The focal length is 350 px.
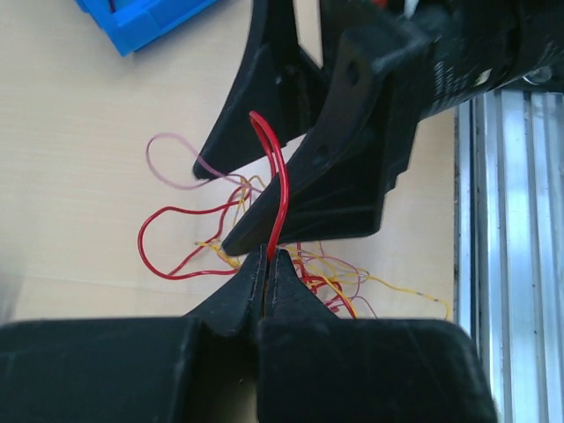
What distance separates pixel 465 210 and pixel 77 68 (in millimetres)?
407

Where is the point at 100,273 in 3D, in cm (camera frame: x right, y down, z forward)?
(-16.4, 5.1, 30.4)

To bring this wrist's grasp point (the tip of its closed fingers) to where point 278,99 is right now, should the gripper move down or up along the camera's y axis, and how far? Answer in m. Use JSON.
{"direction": "up", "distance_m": 0.079}

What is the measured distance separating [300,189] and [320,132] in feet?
0.085

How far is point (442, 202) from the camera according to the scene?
0.319 metres

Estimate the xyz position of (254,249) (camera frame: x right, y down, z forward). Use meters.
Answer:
(-0.012, 0.013, 0.138)

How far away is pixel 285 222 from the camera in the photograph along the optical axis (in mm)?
161

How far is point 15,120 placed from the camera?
1.094ft

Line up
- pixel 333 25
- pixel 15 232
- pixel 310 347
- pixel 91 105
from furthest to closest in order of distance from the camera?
1. pixel 91 105
2. pixel 15 232
3. pixel 333 25
4. pixel 310 347

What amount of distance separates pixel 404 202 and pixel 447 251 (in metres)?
0.058

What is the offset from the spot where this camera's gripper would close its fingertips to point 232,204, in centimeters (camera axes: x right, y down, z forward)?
(-4.2, -2.7, 16.8)

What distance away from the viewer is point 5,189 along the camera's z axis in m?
0.319

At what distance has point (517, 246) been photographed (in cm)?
31.1

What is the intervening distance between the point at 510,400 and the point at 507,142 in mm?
232

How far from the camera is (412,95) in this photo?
0.374 feet

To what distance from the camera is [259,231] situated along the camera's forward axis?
0.162 meters

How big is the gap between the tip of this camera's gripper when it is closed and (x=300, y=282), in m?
0.050

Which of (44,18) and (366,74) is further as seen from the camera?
(44,18)

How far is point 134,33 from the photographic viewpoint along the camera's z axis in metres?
0.309

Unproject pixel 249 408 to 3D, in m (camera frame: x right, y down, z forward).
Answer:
(-0.007, 0.040, 0.072)

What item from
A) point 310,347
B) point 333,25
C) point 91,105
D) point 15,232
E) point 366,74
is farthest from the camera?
point 91,105

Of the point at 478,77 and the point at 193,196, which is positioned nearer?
the point at 478,77

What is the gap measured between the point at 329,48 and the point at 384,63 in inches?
2.34

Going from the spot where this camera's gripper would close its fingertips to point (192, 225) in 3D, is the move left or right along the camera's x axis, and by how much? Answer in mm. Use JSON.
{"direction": "left", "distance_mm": 78}

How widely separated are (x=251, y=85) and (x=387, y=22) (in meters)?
0.082

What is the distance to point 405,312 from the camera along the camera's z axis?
299 millimetres
